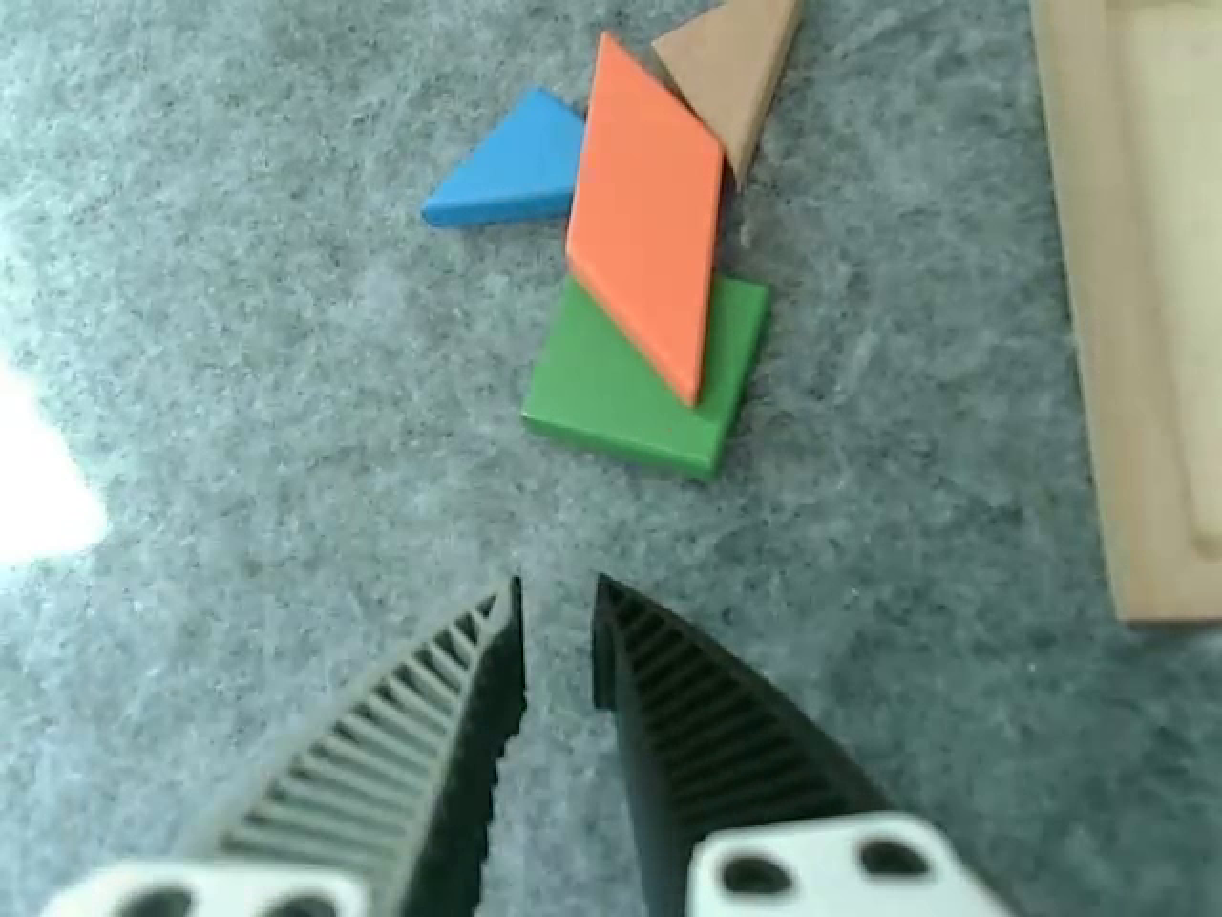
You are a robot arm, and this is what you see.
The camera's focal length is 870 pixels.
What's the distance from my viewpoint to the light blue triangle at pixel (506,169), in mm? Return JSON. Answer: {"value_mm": 152}
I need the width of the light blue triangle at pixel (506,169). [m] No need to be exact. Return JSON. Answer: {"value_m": 0.03}
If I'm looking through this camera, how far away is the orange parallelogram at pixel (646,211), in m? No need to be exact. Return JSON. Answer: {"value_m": 0.14}
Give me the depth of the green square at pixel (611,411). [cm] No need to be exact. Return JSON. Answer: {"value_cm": 14}
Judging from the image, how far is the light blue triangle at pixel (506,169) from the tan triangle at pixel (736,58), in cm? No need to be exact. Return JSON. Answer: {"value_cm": 4}
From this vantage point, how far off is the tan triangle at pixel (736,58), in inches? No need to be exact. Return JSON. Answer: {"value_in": 6}
